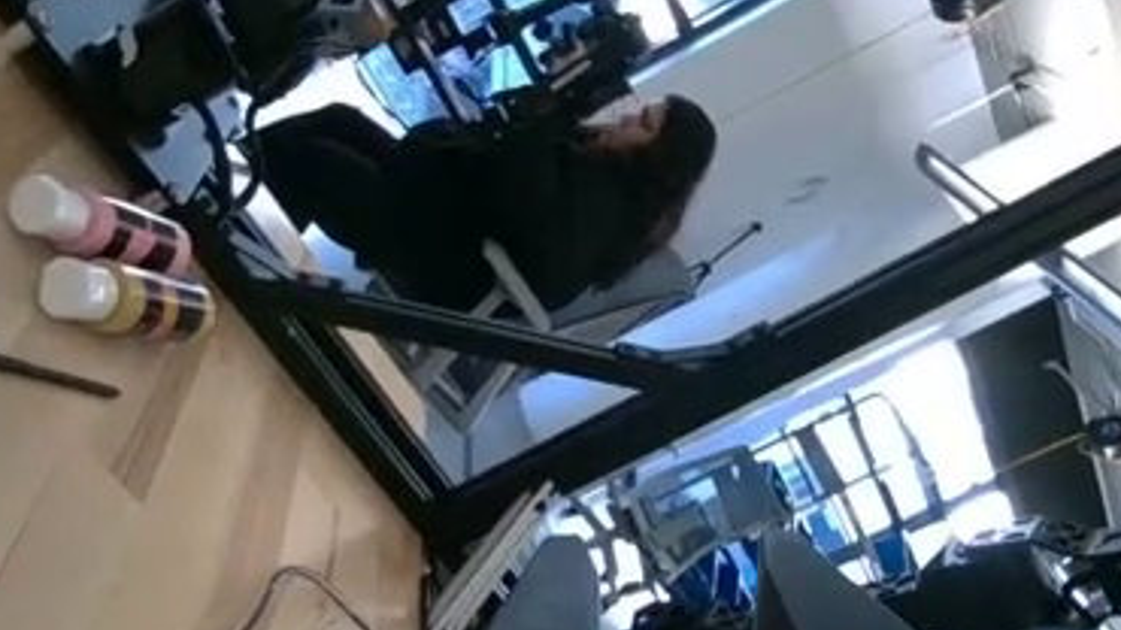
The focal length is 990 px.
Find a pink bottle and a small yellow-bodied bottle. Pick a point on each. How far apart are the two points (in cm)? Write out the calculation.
Pink bottle: pixel (89, 225), depth: about 45.8 cm
Small yellow-bodied bottle: pixel (101, 295), depth: about 44.4 cm
Gap in the image plane: about 3.7 cm
Depth gap = 45.8 - 44.4 = 1.4 cm
Total distance = sqrt(gap in the image plane^2 + depth gap^2) = sqrt(3.7^2 + 1.4^2) = 4.0 cm
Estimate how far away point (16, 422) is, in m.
0.392
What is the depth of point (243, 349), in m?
0.613
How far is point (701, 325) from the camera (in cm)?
490.8
